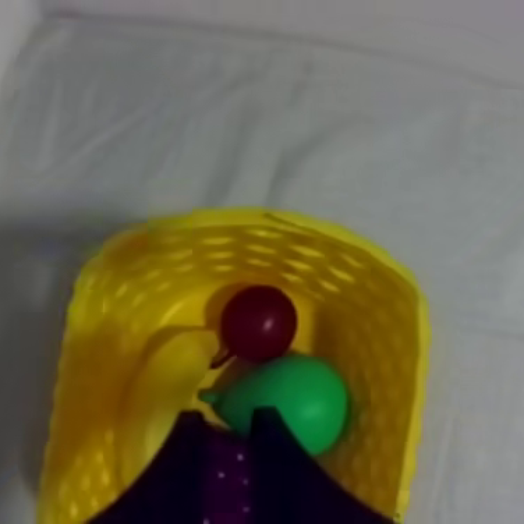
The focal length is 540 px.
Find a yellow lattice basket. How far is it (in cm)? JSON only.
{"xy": [160, 269], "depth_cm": 34.4}
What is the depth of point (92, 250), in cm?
42.4
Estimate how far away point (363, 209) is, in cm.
41.4
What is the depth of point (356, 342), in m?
0.334
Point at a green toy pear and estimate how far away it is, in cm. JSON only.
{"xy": [294, 385], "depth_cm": 32.0}
